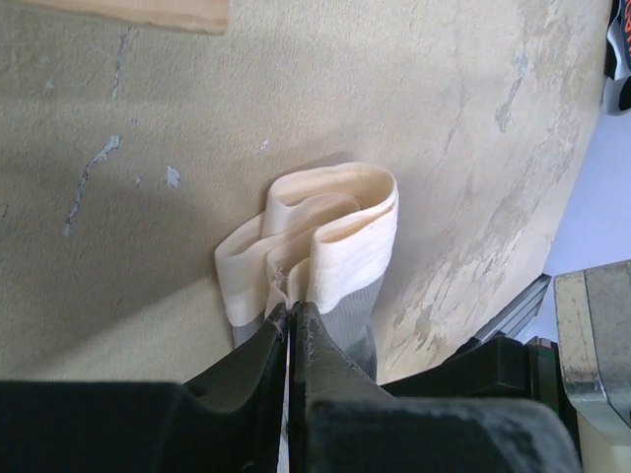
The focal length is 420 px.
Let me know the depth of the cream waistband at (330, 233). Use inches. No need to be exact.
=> 6 inches
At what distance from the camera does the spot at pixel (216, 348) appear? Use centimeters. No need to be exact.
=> 18 centimeters
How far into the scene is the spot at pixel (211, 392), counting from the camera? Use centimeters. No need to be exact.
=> 7 centimeters
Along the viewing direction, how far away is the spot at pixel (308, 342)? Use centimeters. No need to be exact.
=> 10 centimeters
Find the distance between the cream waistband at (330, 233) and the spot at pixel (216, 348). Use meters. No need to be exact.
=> 0.07 meters
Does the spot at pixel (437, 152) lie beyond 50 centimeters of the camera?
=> nope
